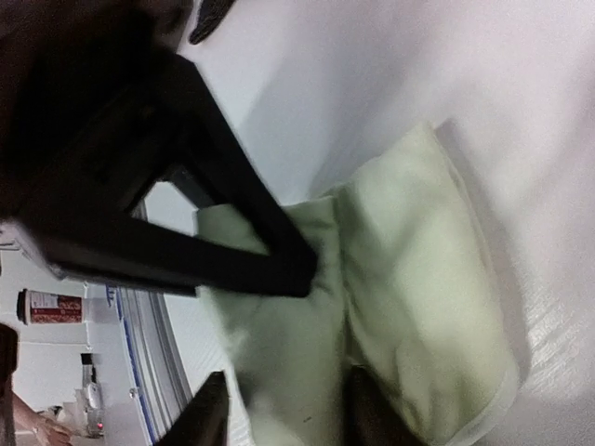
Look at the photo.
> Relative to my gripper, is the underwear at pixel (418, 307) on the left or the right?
right
